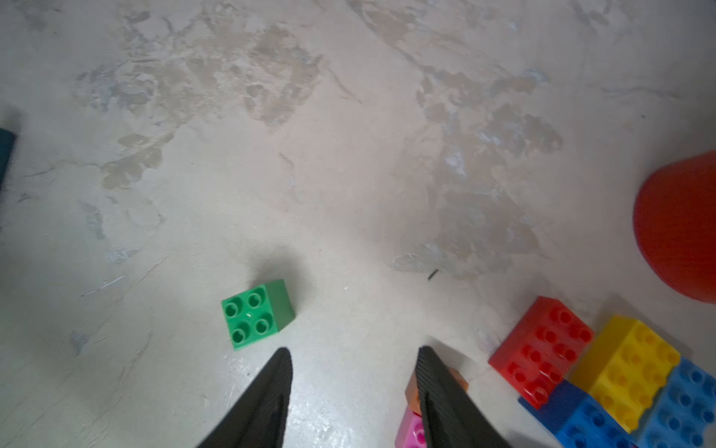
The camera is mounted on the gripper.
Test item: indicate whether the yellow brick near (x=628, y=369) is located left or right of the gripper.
right
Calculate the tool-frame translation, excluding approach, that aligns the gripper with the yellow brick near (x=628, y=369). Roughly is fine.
184 mm to the right and 71 mm down
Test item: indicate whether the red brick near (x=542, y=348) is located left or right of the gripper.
right
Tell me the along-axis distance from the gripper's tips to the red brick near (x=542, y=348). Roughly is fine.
58 mm
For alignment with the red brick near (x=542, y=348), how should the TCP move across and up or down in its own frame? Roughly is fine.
130 mm to the right and 63 mm down
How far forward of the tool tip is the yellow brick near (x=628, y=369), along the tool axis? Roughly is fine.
49 mm
